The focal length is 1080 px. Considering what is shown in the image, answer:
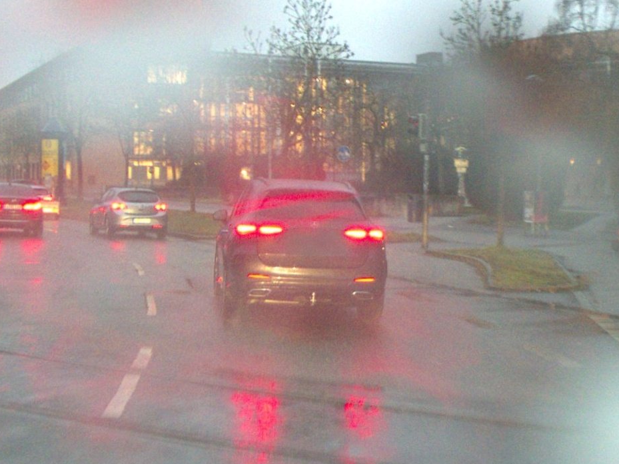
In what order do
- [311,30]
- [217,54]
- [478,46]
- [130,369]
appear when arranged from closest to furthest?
[130,369], [478,46], [311,30], [217,54]

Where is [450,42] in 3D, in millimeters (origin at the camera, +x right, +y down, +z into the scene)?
(3328, -4296, 25210)

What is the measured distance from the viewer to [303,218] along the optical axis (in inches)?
454

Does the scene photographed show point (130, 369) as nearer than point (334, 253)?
Yes

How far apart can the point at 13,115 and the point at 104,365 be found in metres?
11.6

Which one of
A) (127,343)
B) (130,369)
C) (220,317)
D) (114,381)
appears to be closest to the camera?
(114,381)

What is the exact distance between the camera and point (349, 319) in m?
11.5

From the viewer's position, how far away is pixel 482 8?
25.0 meters

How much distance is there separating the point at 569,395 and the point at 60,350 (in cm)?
464

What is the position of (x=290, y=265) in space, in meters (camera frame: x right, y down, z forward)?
(-0.20, 0.34, 11.53)

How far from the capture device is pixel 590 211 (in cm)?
4265

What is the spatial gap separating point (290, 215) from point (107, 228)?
21.4m

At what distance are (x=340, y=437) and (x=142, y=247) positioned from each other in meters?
21.7

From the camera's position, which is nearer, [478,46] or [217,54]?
[478,46]

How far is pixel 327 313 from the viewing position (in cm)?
1153

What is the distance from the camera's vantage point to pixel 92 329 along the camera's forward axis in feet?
38.2

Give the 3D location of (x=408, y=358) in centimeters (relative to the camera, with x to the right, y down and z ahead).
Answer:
(106, 129, 1152)

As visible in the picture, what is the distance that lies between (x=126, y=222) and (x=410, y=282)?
21.6 metres

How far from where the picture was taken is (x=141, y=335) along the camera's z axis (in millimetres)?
10965

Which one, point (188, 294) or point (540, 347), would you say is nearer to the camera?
point (540, 347)

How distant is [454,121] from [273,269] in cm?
3684

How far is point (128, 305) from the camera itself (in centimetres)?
1418

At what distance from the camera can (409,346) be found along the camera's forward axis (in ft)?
37.6
